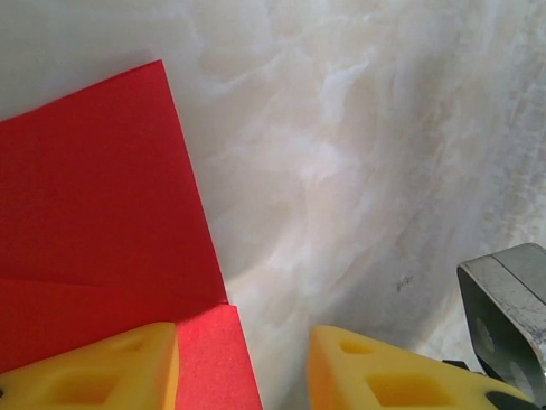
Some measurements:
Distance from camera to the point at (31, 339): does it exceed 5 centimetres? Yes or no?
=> yes
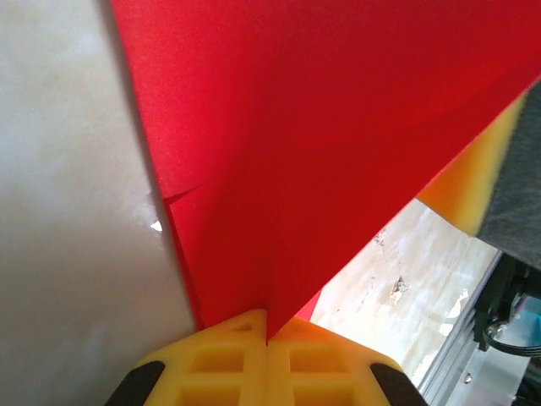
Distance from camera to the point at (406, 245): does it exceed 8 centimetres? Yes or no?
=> yes
